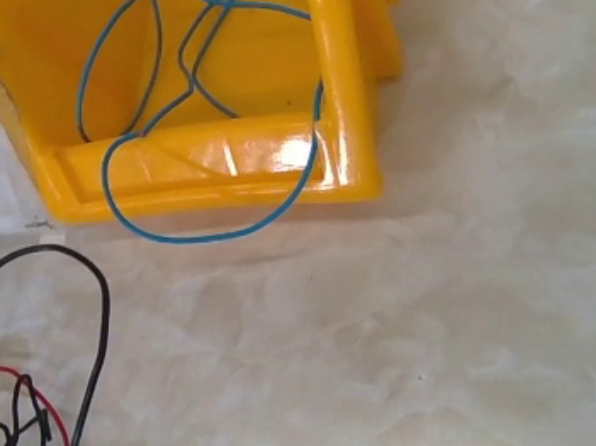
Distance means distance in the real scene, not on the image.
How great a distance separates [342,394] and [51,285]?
0.437 ft

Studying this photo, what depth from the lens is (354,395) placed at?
0.680ft

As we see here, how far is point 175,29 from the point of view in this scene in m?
0.28

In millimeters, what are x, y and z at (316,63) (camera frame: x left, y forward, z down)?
(-6, 247, -57)

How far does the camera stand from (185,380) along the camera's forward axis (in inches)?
9.11

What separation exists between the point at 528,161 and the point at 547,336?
5.4cm

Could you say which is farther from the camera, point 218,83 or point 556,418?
point 218,83

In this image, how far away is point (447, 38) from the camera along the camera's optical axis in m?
0.23

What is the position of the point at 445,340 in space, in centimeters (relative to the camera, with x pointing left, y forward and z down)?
(-4.4, 20.2, 3.5)

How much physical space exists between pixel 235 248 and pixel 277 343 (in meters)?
0.04

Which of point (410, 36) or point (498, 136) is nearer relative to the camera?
point (498, 136)

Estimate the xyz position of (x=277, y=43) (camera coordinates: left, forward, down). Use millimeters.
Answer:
(8, 256, -67)

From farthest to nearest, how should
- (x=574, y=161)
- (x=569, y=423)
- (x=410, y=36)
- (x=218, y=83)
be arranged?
1. (x=218, y=83)
2. (x=410, y=36)
3. (x=574, y=161)
4. (x=569, y=423)

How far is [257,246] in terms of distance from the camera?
0.24 m

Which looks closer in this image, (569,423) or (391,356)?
(569,423)

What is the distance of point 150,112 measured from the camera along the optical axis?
0.27 metres

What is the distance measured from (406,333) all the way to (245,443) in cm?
6.4

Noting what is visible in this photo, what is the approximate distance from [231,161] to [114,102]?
79mm

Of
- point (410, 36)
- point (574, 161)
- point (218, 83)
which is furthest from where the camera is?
point (218, 83)

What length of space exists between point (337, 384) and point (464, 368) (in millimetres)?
40

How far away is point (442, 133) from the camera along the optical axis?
22.4cm

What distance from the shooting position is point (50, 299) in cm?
26.7

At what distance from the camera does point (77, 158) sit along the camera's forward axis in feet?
0.72
